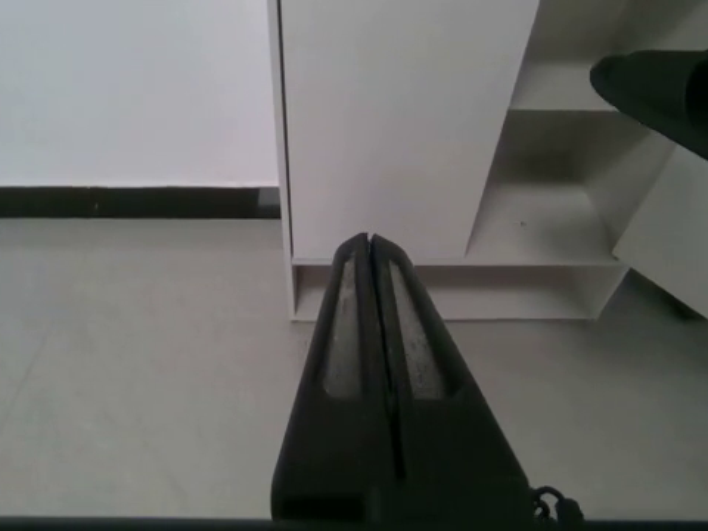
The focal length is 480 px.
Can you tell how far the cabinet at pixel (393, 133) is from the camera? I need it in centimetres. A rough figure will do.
44
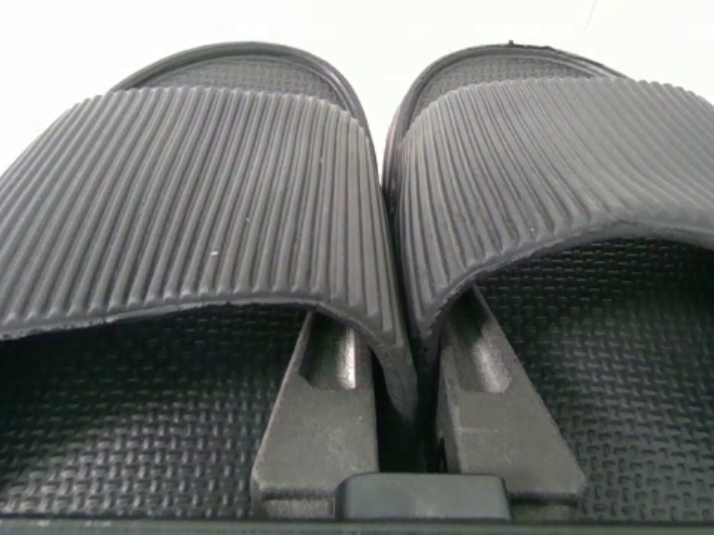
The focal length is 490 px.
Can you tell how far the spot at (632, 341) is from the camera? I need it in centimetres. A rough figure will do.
11
